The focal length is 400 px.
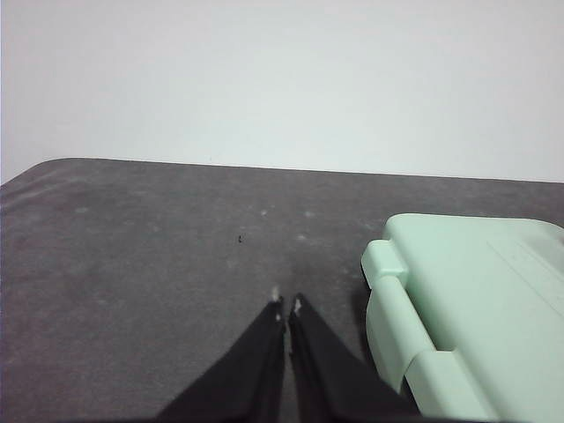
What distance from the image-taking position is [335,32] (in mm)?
635

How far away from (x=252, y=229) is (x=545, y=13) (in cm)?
58.4

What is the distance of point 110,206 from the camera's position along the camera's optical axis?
0.535 m

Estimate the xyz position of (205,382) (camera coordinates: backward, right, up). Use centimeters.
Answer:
(-7.6, -1.6, -3.2)

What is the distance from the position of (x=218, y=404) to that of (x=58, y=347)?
0.965 ft

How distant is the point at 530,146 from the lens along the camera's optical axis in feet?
2.436

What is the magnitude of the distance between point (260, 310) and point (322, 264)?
10.6cm

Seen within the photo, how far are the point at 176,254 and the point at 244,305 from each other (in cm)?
11.5

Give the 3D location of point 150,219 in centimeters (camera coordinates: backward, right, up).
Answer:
(-50.8, -17.5, -1.0)

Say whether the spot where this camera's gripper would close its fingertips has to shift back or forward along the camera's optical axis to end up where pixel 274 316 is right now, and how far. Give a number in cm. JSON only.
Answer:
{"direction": "back", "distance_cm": 2.1}

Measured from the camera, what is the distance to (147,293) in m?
0.371

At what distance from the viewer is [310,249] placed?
467 mm

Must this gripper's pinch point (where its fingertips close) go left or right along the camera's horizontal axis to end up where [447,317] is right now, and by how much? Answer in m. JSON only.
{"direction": "right", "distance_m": 0.093}

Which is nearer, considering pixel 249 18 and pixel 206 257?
pixel 206 257

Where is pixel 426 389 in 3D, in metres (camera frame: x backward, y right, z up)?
(-0.204, 0.070, -0.090)

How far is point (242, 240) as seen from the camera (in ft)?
1.567

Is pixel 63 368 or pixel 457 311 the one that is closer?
pixel 457 311

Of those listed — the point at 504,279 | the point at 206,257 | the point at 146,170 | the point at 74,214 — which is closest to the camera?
the point at 504,279

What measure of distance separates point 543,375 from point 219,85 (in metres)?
0.599

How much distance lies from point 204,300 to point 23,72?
1.737 ft

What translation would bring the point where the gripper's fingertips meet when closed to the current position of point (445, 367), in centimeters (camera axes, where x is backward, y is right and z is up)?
(-8.4, 8.0, -5.1)

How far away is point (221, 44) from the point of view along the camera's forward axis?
63.5 centimetres

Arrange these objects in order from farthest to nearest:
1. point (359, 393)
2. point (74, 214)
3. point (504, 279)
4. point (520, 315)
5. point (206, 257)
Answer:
point (74, 214), point (206, 257), point (504, 279), point (520, 315), point (359, 393)

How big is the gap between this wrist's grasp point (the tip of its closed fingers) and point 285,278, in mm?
291

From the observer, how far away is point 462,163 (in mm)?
750

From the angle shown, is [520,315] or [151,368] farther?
[151,368]

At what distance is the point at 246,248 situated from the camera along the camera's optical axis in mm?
460
